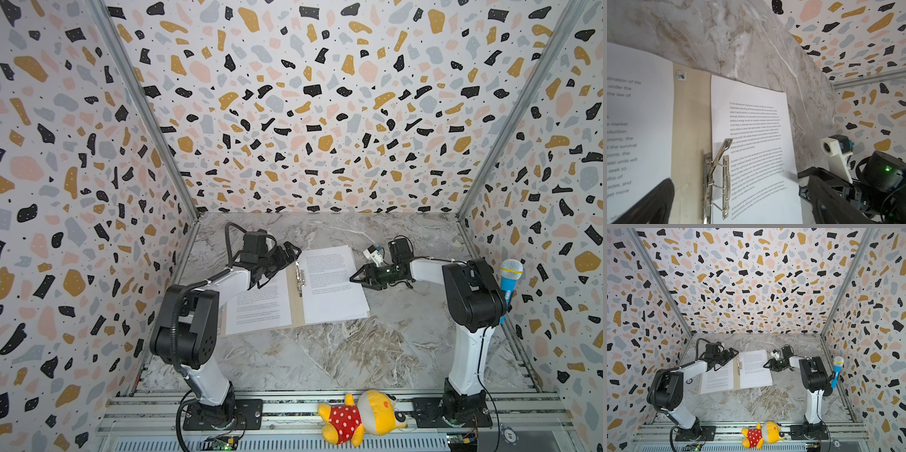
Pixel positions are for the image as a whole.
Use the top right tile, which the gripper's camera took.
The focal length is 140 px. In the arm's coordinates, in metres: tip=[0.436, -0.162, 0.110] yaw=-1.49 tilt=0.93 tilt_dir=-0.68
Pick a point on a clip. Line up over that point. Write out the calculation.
Clip: pixel (726, 174)
Spot straight below the gripper: (684, 164)
Offset right in the picture: about 0.043 m
Offset up in the picture: about -0.015 m
Picture right, in the arm's axes = (cos(yaw), sin(yaw)) = (cos(-1.49), sin(-1.49)) = (0.081, -0.997)
Picture up, in the arm's axes = (-sin(yaw), cos(yaw)) = (0.997, 0.081)
Move = offset right * picture right + offset up * picture up = 0.043 * (0.081, -0.997) + (-0.015) * (0.997, 0.081) = (-0.011, -0.044) m
New position = tip + move = (0.436, -0.162) + (-0.011, -0.044) = (0.425, -0.206) m
Length of the move = sqrt((-0.011)^2 + (-0.044)^2) = 0.045 m
Lined up to begin with (within 0.02 m)? 0.045 >= 0.02, so no
